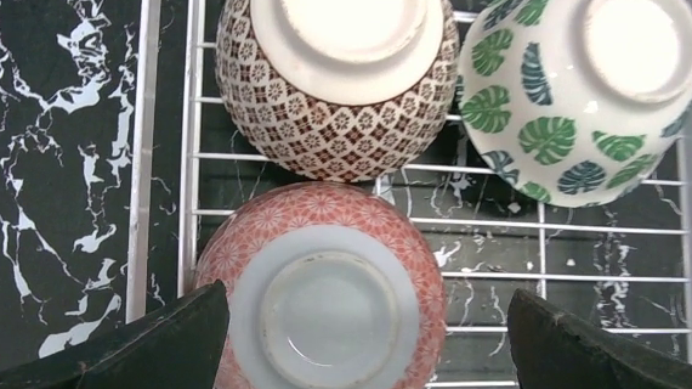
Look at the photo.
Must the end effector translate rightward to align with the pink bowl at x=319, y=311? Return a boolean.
False
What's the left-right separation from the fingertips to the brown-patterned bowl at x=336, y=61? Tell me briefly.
It's 1 centimetre left.
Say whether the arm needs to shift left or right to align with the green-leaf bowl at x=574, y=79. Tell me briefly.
Right, that's it.
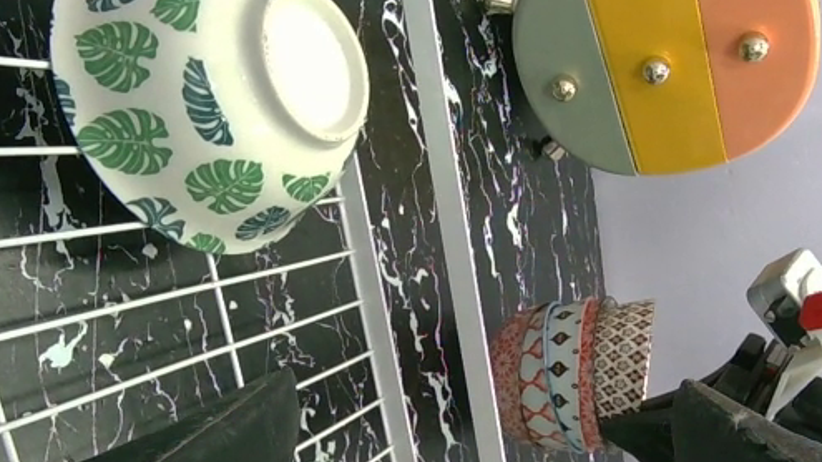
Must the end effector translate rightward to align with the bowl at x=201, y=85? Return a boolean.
False
